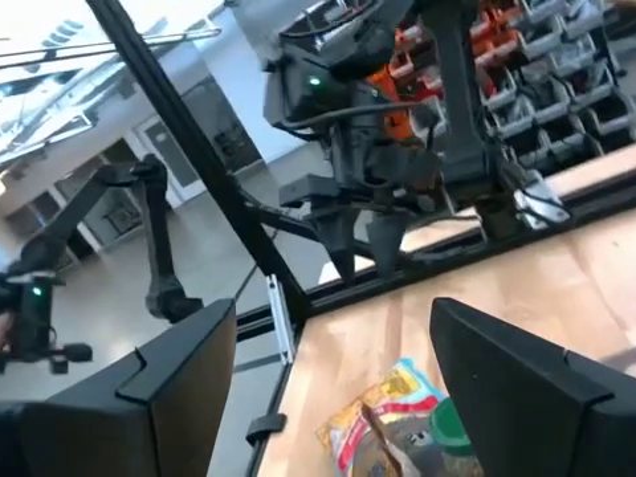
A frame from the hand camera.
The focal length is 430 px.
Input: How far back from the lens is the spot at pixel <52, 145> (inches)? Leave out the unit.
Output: 196.0
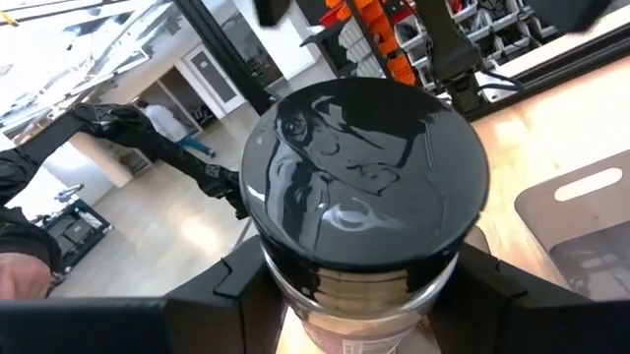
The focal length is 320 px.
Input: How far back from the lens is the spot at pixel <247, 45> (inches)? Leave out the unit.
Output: 202.4
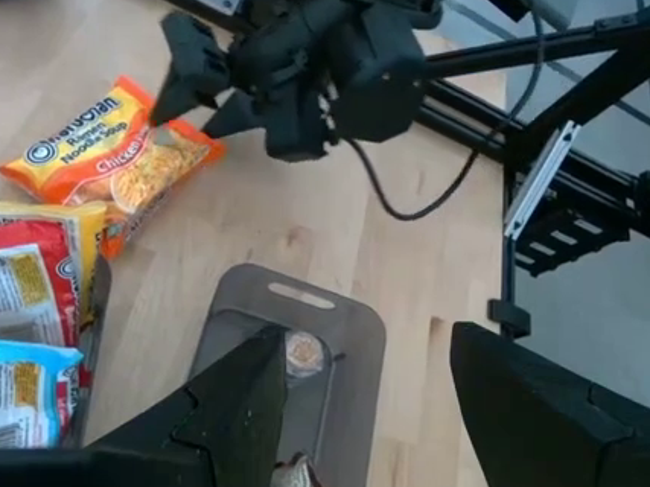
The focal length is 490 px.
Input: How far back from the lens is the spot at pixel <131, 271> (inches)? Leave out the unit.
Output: 16.3
